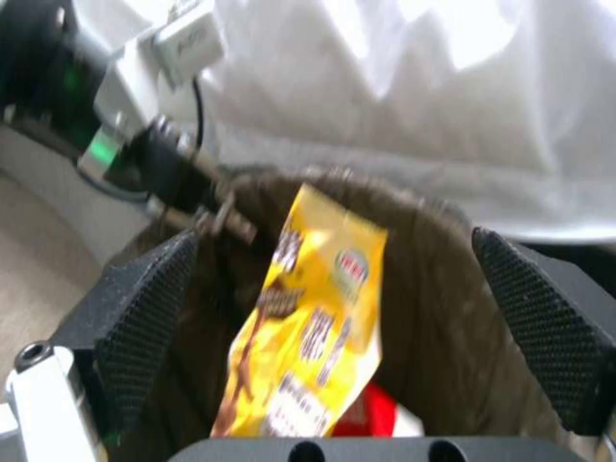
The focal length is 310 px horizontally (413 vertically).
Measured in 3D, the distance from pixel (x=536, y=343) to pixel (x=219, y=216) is 21.1 centimetres.
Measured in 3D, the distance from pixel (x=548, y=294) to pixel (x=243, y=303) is 24.7 centimetres.
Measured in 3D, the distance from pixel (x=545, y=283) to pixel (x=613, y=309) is 1.4 centimetres.
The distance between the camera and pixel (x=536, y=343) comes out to 8.7 centimetres.
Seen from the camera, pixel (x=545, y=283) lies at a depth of 8.4 centimetres.
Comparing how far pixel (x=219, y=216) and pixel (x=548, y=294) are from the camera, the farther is pixel (x=219, y=216).
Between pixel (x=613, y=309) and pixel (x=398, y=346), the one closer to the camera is pixel (x=613, y=309).
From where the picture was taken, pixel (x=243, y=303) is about 29.2 centimetres away.
